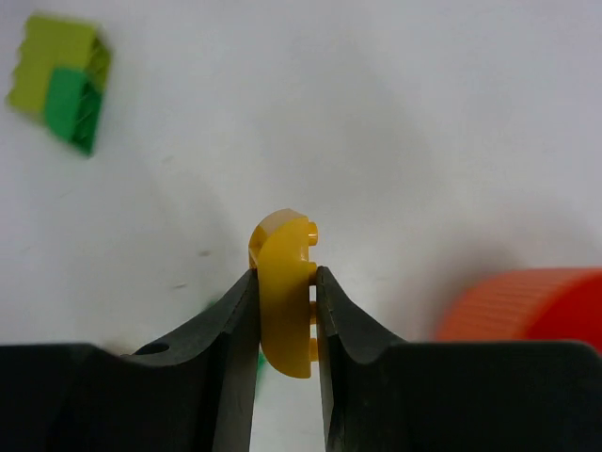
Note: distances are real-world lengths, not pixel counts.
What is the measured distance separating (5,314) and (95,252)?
0.212 ft

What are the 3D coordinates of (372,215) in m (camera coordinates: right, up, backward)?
(0.050, 0.010, -0.265)

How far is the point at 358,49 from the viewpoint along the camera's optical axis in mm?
276

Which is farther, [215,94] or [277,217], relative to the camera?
[215,94]

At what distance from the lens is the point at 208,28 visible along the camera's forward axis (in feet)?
0.862

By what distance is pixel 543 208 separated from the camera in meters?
0.283

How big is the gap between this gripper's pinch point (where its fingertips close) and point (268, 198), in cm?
11.6

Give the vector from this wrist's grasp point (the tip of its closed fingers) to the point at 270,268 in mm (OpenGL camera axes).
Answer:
(-7, 5, 15)

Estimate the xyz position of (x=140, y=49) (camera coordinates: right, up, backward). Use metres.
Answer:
(-0.112, 0.124, -0.255)

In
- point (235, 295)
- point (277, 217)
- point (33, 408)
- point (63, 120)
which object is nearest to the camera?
point (33, 408)

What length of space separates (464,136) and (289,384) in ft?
0.724

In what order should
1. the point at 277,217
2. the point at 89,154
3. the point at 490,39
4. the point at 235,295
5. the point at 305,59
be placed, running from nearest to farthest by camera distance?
1. the point at 235,295
2. the point at 277,217
3. the point at 89,154
4. the point at 305,59
5. the point at 490,39

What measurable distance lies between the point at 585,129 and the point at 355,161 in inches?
7.64

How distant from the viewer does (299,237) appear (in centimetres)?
13.6

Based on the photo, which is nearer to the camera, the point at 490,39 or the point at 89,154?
the point at 89,154

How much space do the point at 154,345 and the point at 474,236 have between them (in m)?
0.253

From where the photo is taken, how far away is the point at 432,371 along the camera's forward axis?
0.106ft

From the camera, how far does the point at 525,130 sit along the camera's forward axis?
28.8cm

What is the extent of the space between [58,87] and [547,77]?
351mm

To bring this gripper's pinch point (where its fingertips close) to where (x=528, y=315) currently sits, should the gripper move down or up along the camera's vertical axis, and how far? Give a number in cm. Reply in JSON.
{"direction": "down", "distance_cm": 2.4}

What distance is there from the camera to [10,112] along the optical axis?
240 millimetres

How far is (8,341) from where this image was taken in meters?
0.228

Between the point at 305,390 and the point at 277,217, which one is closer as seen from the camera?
the point at 277,217

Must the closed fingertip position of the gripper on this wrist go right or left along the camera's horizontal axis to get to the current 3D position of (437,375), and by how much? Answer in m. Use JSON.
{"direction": "right", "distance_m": 0.017}

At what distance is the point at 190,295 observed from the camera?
9.61 inches

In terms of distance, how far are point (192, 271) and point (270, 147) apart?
0.328ft

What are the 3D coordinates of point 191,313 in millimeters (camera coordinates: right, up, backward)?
(-73, -55, -243)
